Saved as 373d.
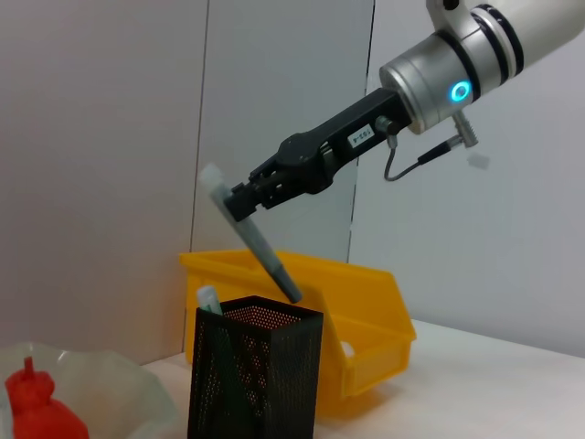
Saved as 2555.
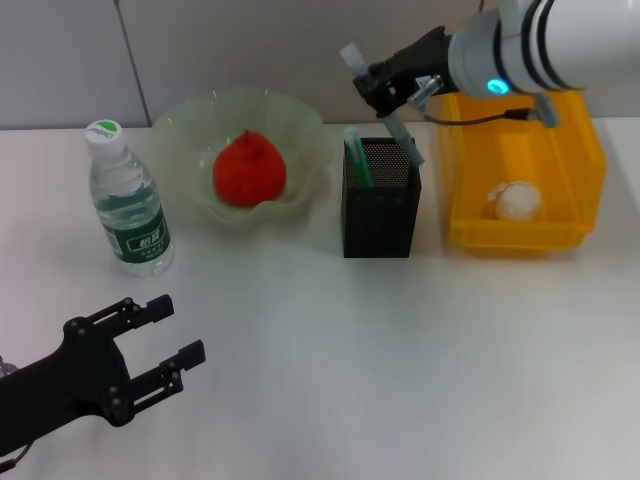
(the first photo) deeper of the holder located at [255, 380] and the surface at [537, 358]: The surface at [537, 358].
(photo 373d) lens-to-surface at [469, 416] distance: 54.0 cm.
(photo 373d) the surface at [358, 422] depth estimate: 50.4 cm.
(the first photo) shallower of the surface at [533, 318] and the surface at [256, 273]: The surface at [256, 273].
